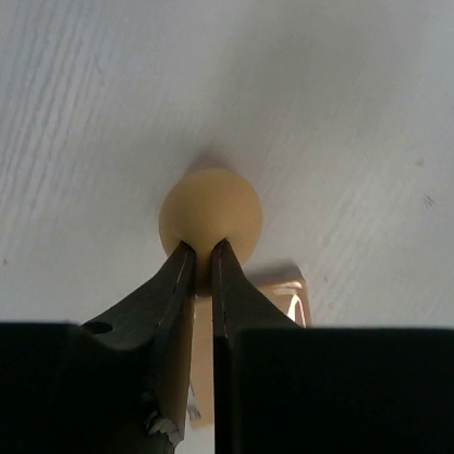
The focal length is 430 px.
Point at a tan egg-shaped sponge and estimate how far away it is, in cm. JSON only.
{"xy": [212, 207], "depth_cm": 14.4}
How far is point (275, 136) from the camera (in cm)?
18.3
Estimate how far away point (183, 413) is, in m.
0.09
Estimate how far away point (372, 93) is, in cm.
18.2
